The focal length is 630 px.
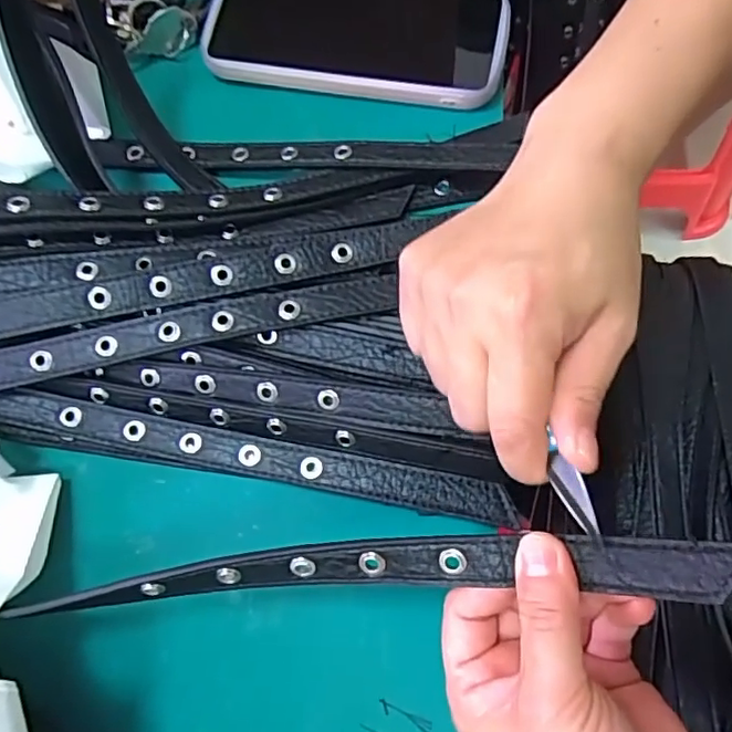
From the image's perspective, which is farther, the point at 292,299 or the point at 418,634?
the point at 292,299

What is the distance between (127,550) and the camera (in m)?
0.29

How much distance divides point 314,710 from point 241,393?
0.14m

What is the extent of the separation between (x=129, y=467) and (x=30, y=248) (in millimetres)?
113

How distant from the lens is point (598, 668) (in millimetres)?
225

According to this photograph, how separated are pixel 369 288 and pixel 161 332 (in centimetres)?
9.9

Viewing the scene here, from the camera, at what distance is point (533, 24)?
26.03 inches

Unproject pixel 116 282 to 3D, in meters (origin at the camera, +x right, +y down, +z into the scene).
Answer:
(-0.117, -0.038, 0.306)

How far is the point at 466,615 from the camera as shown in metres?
0.23

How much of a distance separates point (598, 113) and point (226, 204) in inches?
7.28

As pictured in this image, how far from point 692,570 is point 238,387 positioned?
202mm

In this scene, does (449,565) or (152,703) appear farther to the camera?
(152,703)

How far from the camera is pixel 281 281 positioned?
12.39 inches

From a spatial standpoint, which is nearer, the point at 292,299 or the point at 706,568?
the point at 706,568

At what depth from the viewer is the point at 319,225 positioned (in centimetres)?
33.9

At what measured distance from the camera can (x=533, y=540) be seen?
0.21 metres

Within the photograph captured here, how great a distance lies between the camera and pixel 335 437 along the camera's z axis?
291 mm

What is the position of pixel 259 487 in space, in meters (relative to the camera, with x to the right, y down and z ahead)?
(-0.050, 0.058, 0.298)

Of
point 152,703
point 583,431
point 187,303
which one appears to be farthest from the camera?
point 187,303

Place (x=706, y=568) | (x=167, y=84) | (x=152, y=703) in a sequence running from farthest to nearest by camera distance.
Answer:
(x=167, y=84), (x=152, y=703), (x=706, y=568)

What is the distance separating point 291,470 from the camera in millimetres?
294

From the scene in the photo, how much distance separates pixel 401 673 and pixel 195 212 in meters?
0.24

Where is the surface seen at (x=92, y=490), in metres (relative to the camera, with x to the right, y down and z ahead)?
(-0.133, 0.061, 0.309)
